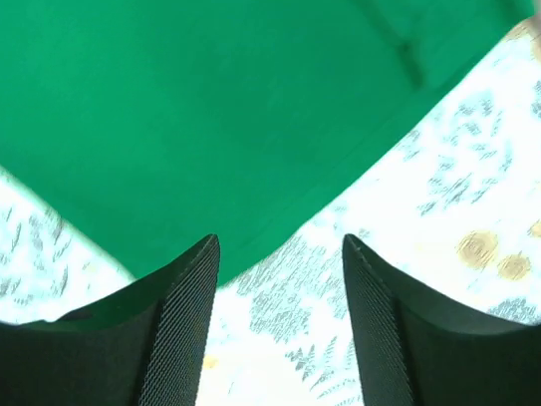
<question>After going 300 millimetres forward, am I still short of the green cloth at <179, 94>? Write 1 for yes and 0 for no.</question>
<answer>0</answer>
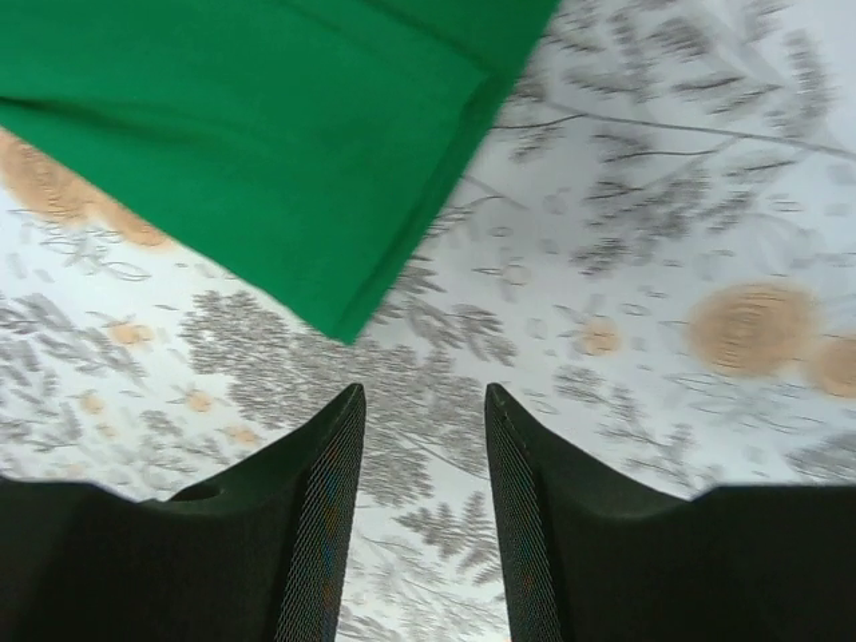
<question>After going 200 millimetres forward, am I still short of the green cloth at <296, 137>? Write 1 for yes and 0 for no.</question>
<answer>0</answer>
